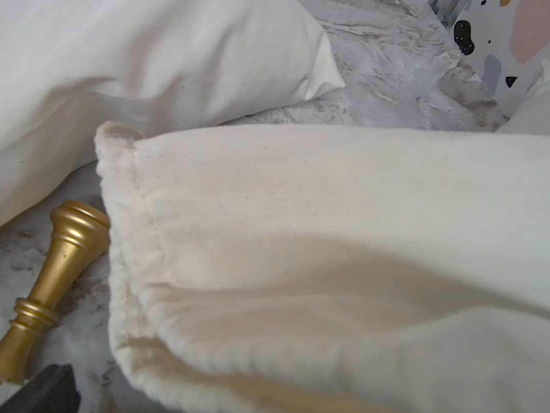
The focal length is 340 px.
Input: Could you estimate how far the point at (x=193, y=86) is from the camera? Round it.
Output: 15 centimetres
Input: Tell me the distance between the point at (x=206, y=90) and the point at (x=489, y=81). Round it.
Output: 35 centimetres
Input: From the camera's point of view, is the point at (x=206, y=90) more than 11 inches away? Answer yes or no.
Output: no
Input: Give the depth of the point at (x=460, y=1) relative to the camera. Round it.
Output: 41 centimetres
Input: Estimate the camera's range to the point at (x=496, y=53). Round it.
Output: 38 centimetres
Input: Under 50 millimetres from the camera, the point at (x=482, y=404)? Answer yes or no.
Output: no
